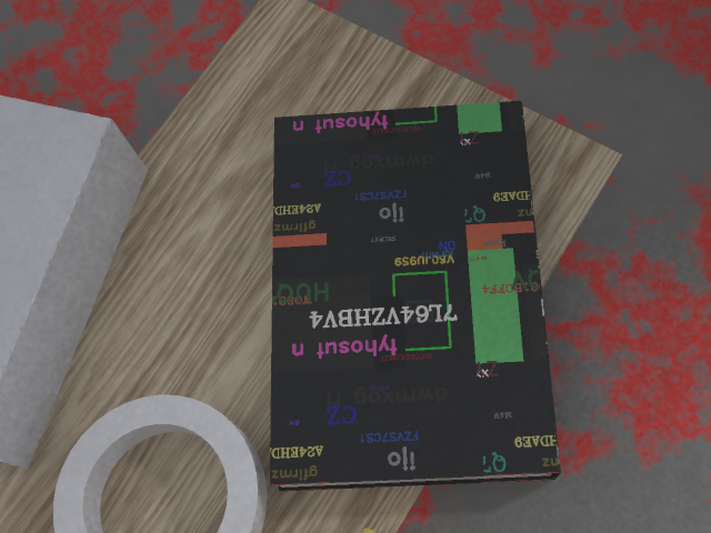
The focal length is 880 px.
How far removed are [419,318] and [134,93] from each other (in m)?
0.249

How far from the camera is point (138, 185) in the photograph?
1.781 feet

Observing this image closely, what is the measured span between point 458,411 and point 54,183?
24.9cm

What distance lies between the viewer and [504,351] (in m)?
0.460

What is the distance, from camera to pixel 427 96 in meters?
0.551

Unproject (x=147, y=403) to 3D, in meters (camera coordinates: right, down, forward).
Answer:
(-0.112, 0.074, 0.473)

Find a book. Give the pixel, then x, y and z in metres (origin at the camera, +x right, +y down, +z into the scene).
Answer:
(407,302), at (0.028, 0.020, 0.475)

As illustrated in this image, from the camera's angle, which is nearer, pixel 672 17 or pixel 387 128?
pixel 387 128

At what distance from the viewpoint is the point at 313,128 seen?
520 millimetres

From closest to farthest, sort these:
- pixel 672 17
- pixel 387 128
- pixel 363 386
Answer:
pixel 363 386, pixel 387 128, pixel 672 17

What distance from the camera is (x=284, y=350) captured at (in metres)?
0.472

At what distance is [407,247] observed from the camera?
1.596ft

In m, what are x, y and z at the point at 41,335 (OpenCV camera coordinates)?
(-0.168, 0.037, 0.473)

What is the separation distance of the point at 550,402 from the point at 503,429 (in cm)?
2.8

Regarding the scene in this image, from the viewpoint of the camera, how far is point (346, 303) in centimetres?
47.8

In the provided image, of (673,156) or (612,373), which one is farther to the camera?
(673,156)

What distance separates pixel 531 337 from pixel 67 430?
0.263 meters

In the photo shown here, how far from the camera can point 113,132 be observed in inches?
19.63
